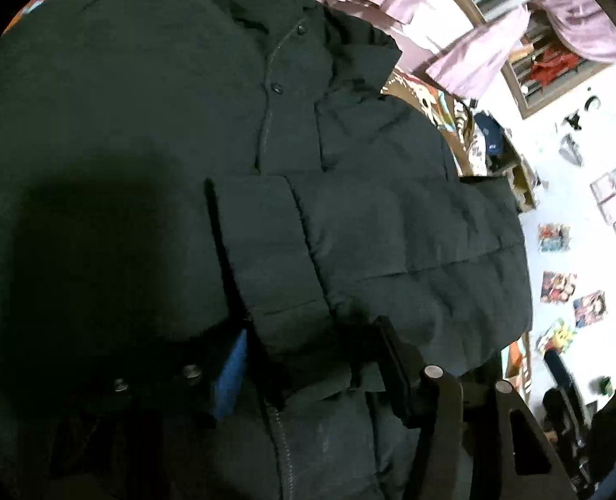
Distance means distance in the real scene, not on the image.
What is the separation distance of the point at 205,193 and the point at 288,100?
11.9 cm

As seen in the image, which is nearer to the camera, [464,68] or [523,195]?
[464,68]

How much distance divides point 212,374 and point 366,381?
0.08m

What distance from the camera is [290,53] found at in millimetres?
184

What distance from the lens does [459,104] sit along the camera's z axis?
2.907 feet

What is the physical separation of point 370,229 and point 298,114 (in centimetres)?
10.5

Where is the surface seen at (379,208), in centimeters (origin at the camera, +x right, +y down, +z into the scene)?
(4.4, -2.6, 15.3)

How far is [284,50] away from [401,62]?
39.71 inches

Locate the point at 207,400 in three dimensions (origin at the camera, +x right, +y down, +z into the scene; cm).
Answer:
(-2.9, 4.3, 5.9)

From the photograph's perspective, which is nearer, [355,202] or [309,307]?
[309,307]

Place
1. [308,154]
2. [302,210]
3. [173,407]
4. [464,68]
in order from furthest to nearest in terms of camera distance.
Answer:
[464,68] > [308,154] > [302,210] > [173,407]

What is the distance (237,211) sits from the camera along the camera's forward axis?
0.11 meters

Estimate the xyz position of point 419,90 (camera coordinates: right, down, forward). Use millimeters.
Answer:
(427, -618, 774)

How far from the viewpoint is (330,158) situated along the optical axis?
0.579ft

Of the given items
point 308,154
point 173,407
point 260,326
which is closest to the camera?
point 173,407

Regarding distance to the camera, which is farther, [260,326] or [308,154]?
[308,154]

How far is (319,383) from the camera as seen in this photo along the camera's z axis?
10.0cm

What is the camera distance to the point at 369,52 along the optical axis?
220 millimetres

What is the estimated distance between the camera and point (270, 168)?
0.462 ft

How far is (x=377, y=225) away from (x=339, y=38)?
0.823 feet

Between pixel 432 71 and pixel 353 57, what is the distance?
97.5cm

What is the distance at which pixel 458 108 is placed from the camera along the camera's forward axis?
0.88 meters

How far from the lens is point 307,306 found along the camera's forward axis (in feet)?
0.38
